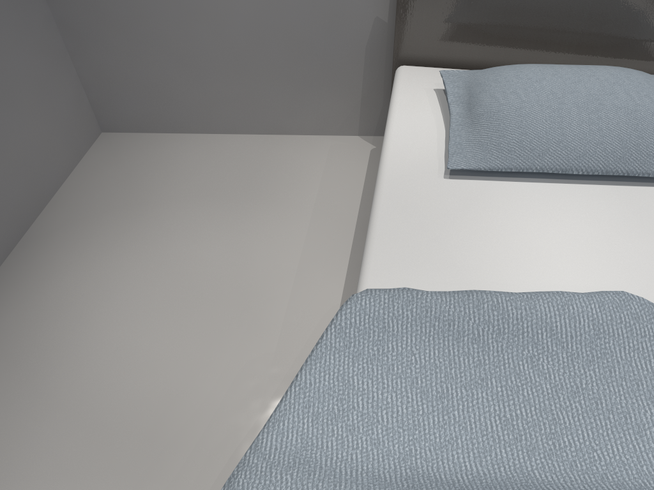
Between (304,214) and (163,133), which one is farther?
(163,133)

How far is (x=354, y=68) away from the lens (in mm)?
2120

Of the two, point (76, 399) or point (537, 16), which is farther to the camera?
point (537, 16)

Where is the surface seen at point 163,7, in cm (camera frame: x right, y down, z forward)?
(-57, -83, 198)

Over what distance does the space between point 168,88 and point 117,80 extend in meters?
0.20

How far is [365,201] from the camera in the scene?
6.94 feet

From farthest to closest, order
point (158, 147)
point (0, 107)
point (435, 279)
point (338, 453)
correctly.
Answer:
point (158, 147) > point (0, 107) > point (435, 279) > point (338, 453)

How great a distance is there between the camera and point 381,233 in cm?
145

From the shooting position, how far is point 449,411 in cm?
110

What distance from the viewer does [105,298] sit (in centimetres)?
187

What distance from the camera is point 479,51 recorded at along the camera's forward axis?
74.5 inches

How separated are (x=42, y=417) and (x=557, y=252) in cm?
147

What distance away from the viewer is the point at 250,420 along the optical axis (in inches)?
62.3

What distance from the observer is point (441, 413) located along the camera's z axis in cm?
110

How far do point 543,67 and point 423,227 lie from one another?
0.61 meters

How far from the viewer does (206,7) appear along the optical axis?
6.47 feet

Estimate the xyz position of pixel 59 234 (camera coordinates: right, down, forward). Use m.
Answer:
(-0.97, -0.04, 2.06)

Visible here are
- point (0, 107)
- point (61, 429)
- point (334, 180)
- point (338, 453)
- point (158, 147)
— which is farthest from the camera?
point (158, 147)

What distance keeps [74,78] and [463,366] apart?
1.87 m

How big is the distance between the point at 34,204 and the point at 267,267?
920 mm

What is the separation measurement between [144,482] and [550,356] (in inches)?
42.0

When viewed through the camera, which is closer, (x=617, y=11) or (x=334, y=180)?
(x=617, y=11)

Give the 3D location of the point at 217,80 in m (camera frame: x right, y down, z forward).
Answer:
(-0.42, -0.64, 2.20)
